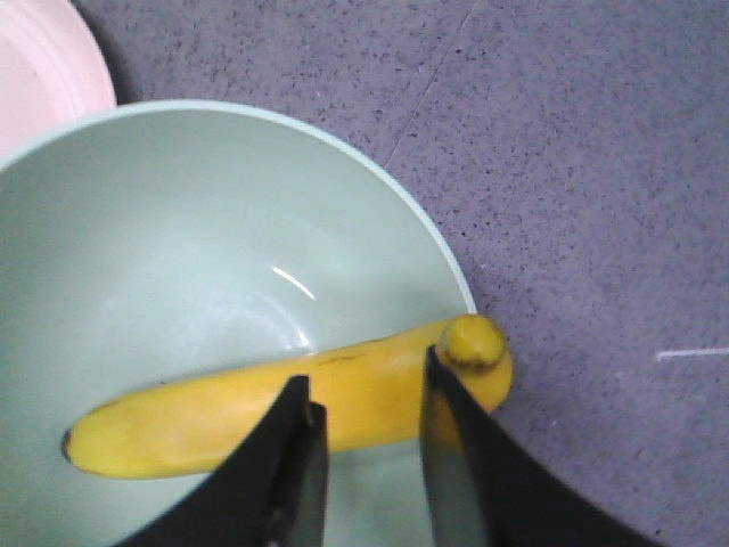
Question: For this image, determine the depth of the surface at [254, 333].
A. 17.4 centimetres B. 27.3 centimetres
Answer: B

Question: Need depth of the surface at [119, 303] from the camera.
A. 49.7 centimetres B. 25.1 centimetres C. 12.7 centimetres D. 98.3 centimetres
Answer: B

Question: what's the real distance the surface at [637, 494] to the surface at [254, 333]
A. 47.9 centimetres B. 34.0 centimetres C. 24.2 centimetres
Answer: C

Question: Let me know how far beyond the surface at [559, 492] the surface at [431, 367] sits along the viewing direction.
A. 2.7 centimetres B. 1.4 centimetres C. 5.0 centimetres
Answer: C

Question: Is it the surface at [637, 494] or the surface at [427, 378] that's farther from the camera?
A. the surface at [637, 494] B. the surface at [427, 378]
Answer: A

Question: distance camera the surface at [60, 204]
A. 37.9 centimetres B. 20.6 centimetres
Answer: B

